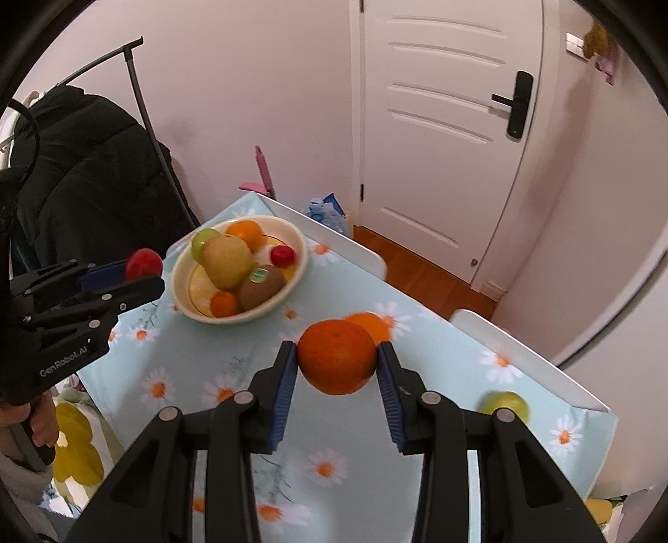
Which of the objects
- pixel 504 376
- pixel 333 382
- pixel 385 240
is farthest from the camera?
pixel 385 240

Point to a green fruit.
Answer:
[504, 405]

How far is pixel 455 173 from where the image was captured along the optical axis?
3.095 ft

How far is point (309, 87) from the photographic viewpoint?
0.81m

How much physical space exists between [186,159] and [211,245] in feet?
1.96

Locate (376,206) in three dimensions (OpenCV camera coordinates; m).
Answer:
(0.239, -0.445, 1.396)

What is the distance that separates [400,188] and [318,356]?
4.118 feet

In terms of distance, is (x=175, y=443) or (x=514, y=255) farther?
(x=514, y=255)

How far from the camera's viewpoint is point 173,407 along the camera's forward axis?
66 millimetres

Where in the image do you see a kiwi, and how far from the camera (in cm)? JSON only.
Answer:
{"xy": [261, 291], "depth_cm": 28.3}

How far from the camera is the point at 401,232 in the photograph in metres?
1.40

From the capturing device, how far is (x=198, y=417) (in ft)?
0.22

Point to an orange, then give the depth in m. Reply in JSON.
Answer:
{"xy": [337, 362], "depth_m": 0.106}

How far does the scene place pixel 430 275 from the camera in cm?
132.2

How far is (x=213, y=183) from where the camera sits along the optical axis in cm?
77.2

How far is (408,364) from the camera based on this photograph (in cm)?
25.9

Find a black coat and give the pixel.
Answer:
(92, 176)

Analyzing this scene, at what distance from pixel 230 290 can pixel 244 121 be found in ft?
2.40

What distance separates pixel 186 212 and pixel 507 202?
3.765 feet

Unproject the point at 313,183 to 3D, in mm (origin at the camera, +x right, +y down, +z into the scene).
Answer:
(-102, -484, 1160)

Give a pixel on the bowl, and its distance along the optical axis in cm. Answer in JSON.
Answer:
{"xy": [299, 250], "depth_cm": 34.1}

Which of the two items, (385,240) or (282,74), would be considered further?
(385,240)
